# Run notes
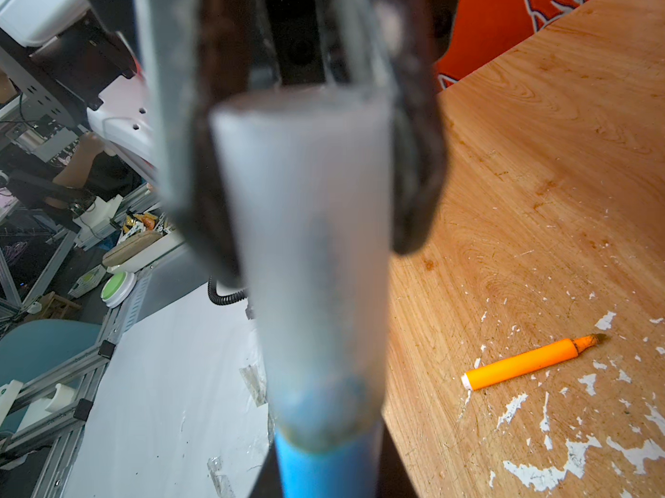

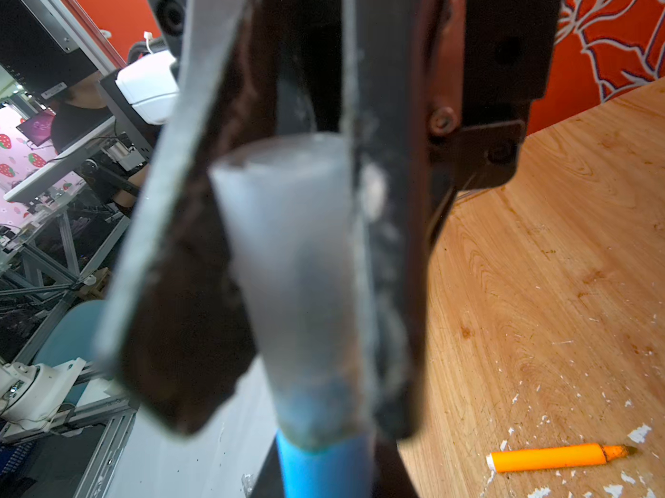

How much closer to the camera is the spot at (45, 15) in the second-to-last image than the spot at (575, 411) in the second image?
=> 0.108 m
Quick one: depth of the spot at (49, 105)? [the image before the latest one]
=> 0.283 m
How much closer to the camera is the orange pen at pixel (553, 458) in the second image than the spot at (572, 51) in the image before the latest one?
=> 0.189 m
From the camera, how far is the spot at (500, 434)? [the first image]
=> 0.285 m
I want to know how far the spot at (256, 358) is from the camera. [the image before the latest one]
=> 0.464 m
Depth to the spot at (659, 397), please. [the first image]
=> 0.250 m
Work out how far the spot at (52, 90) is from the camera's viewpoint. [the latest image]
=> 0.626 m
